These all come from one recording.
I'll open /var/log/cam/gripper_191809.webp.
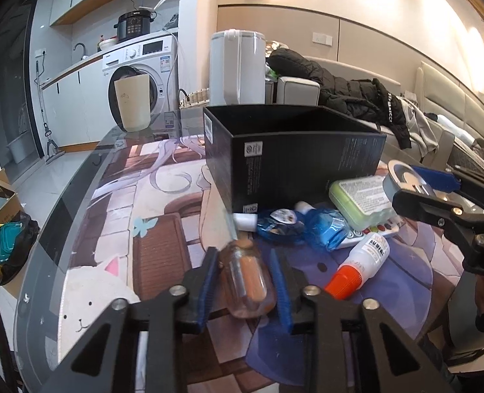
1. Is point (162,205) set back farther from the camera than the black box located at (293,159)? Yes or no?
yes
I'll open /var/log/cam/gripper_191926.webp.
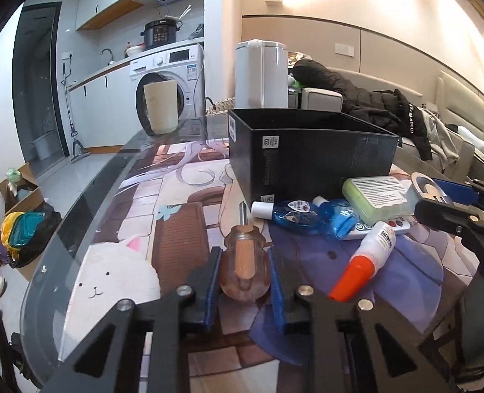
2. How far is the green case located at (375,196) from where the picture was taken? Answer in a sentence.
The camera's distance to the green case located at (375,196) comes out to 14.9cm.
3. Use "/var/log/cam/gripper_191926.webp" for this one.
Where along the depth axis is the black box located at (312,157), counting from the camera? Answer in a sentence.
From the lens, the black box located at (312,157) is about 15.7cm away.
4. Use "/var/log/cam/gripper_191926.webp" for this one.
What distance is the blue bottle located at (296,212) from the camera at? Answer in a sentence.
The blue bottle located at (296,212) has a depth from the camera of 14.8cm.
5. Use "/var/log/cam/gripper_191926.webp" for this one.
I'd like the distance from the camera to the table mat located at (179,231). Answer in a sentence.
Seen from the camera, the table mat located at (179,231) lies at a depth of 15.6cm.
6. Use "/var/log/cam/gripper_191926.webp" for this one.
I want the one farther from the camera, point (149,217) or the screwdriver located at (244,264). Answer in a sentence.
Given point (149,217) and the screwdriver located at (244,264), the farther one from the lens is point (149,217).
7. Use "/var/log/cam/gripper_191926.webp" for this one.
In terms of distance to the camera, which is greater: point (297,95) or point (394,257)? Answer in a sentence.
Of point (297,95) and point (394,257), the more remote from the camera is point (297,95).
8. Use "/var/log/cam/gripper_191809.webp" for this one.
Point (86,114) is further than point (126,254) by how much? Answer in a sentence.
Measured from the camera, point (86,114) sits behind point (126,254) by 113.5cm.
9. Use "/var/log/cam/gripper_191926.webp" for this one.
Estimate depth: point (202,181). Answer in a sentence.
Seen from the camera, point (202,181) lies at a depth of 22.7cm.
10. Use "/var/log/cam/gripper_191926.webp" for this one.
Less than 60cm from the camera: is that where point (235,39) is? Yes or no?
no
